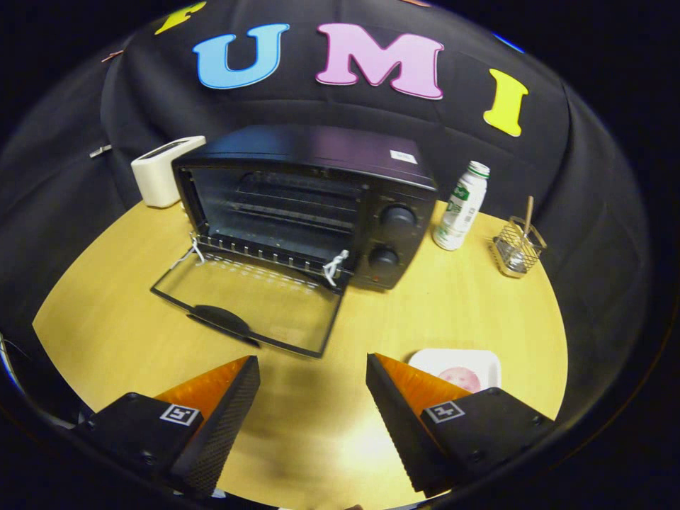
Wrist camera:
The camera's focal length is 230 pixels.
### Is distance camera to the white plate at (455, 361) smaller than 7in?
no

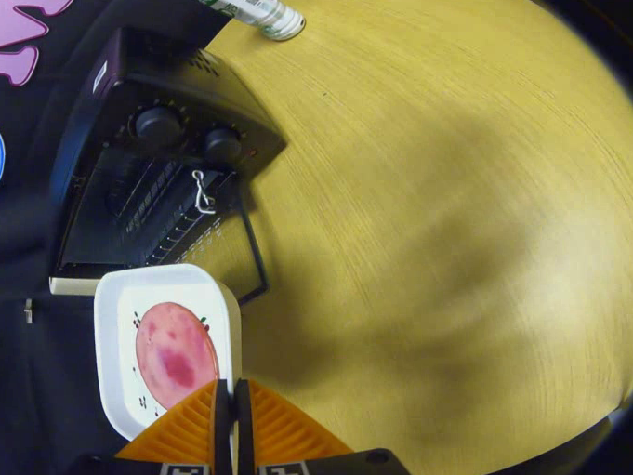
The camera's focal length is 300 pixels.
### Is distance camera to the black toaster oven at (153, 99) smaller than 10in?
yes

